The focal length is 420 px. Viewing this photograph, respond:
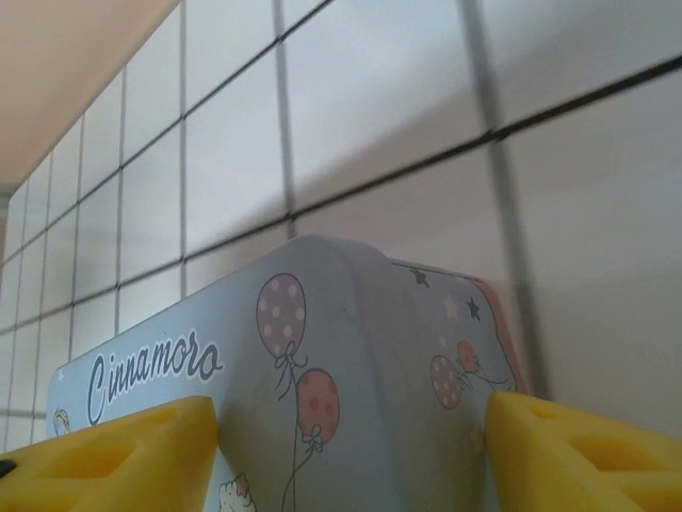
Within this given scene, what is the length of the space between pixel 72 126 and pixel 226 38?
28.9 cm

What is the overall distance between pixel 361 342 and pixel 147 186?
0.287 m

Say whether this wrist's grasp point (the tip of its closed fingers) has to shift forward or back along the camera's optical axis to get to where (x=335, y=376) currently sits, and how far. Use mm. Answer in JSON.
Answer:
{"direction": "back", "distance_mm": 20}

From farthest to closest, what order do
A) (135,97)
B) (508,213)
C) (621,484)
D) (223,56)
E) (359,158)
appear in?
(135,97) → (223,56) → (359,158) → (508,213) → (621,484)

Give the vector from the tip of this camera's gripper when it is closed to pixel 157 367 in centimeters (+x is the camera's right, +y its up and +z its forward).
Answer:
(-5.1, 0.6, 2.0)

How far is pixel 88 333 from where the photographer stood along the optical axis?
35.4 cm

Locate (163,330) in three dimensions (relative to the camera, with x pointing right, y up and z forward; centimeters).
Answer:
(-4.8, -1.9, 11.4)

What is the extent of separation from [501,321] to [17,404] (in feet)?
1.823

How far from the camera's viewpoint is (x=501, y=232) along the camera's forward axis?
0.440 feet

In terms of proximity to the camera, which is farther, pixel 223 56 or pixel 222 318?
pixel 223 56

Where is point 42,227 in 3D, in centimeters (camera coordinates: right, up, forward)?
(-34.9, 3.8, 48.6)

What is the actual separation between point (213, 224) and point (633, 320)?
0.206m

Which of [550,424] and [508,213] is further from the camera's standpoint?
[508,213]

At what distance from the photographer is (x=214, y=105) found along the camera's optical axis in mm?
259

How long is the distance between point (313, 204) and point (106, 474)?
13.7cm

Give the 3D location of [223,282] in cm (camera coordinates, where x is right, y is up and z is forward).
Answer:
(-2.7, -0.5, 9.8)

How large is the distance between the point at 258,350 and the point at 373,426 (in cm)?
3.1

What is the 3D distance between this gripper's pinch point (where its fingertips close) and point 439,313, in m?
0.031

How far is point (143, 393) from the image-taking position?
4.58 inches

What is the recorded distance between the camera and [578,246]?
0.119 metres

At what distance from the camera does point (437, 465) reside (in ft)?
0.237

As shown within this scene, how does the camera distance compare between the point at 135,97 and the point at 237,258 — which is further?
the point at 135,97

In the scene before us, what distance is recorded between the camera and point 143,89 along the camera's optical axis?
0.335 meters

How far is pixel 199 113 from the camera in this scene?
270mm

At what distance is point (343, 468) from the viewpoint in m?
0.070

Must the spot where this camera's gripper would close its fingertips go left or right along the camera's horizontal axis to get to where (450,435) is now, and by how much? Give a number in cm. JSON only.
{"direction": "right", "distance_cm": 1.9}

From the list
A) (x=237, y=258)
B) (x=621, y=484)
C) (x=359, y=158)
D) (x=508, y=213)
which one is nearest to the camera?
(x=621, y=484)
